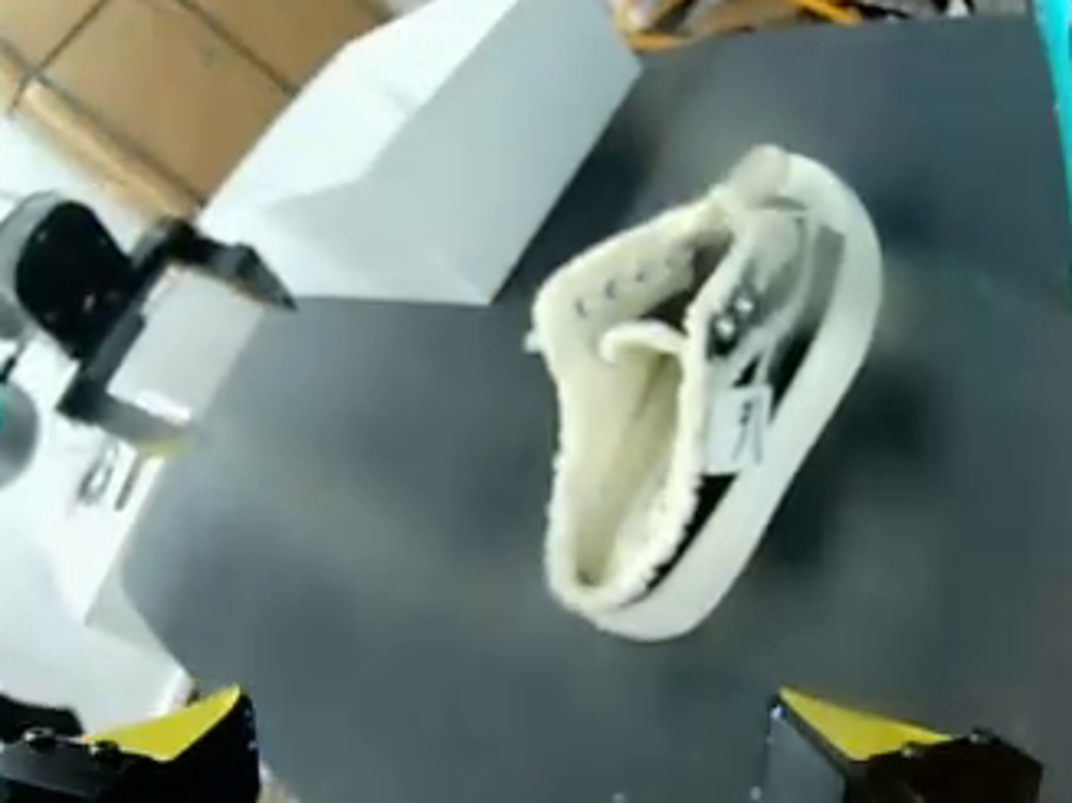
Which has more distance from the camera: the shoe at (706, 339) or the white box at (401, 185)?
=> white box
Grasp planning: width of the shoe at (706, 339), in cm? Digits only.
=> 13.8
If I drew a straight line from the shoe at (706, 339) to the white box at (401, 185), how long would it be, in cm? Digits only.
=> 27.8
